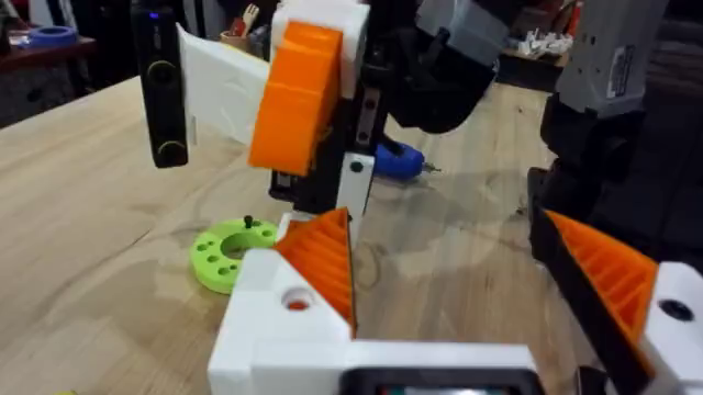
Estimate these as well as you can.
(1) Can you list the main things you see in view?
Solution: I see a green ring with holes, a small black screw-like piece standing on it, a blue tool, robot arm parts, orange and white gripper fingers, and a wooden table.
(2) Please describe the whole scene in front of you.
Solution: A light wooden table holds a bright green ring with holes and a blue tool with a metal tip. Grey, black and white robot arm parts with orange pieces reach over the table, and orange and white gripper fingers are in the foreground. The background is darker and cluttered, with a roll of blue tape on another surface.
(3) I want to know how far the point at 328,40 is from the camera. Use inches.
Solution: 5.7
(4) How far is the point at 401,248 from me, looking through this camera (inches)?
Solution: 16.2
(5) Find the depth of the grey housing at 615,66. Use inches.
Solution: 13.0
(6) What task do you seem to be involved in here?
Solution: It looks like an assembly task at a workbench, possibly fastening a screw into a ring-shaped part.
